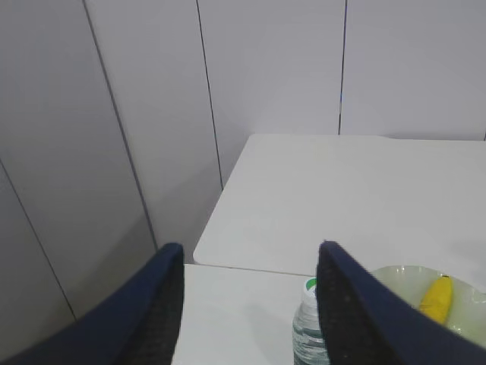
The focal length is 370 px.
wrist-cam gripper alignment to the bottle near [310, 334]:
Right by 7cm, then down by 25cm
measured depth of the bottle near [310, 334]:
42cm
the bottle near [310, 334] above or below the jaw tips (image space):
Below
